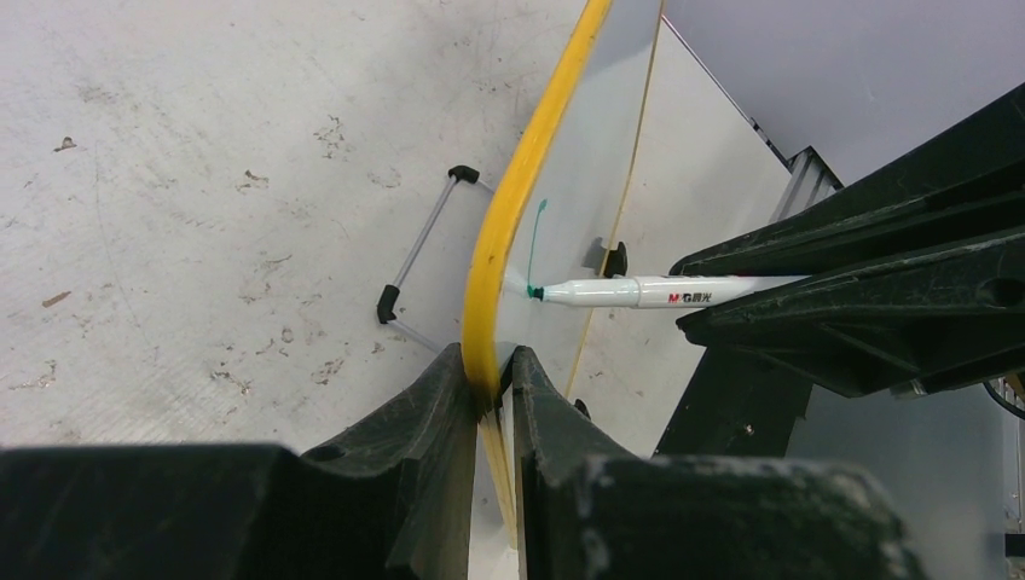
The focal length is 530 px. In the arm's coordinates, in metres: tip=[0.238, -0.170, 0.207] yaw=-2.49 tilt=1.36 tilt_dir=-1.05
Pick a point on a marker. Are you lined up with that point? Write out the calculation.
Marker: pixel (642, 290)
Going straight down, the gripper lands at: (332, 448)
Gap right in the picture ≈ 0.037 m
Gap up in the picture ≈ 0.021 m
Picture right, in the arm's axes = (cos(yaw), sin(yaw)) = (cos(-2.49), sin(-2.49)) = (-0.795, -0.606)
Picture up, in the arm's axes = (-sin(yaw), cos(yaw)) = (0.606, -0.795)
Move = gap right × picture right + gap up × picture up = 0.037 × (-0.795, -0.606) + 0.021 × (0.606, -0.795) = (-0.017, -0.039) m
New position = tip + move = (0.238, -0.170) + (-0.017, -0.039) = (0.221, -0.209) m
Distance to move = √((-0.017)² + (-0.039)²) = 0.043 m
Lined up (within 0.02 m)? 0.043 ≥ 0.02, so no
